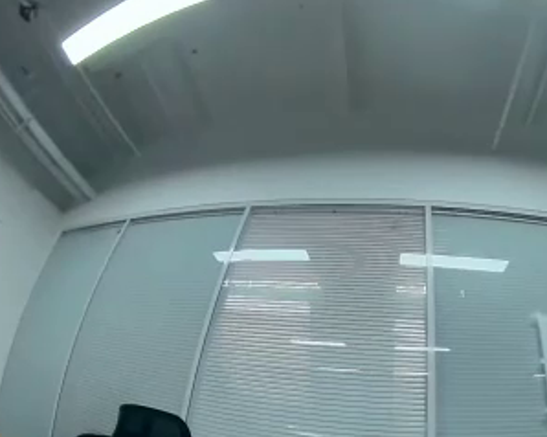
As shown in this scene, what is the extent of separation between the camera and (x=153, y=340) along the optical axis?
142.0cm

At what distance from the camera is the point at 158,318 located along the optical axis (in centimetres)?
150.2

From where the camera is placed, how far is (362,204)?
4.985 feet

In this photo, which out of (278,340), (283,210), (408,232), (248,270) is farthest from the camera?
(283,210)

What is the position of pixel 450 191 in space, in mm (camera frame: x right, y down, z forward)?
(979, -211, 1414)

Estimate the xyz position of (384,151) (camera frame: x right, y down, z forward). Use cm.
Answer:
(70.2, -48.0, 181.4)

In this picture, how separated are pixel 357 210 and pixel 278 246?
477mm

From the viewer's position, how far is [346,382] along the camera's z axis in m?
0.927

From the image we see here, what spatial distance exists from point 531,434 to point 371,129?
6.948ft

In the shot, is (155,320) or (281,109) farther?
(281,109)

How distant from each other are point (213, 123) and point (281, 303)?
2.110 m

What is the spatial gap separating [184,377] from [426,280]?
1225 mm

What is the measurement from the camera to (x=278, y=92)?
2.443 meters

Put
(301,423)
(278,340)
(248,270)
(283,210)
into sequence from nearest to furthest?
(301,423)
(278,340)
(248,270)
(283,210)

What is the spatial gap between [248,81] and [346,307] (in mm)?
2095

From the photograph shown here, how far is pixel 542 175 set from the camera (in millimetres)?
1296

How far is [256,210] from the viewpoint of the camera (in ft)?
5.878

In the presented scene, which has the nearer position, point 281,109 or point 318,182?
point 318,182

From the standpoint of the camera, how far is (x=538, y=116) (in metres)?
1.502

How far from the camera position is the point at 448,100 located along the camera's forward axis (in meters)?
1.881

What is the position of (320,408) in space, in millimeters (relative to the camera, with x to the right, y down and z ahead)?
(133, 716, 897)

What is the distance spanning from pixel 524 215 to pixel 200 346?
72.01 inches
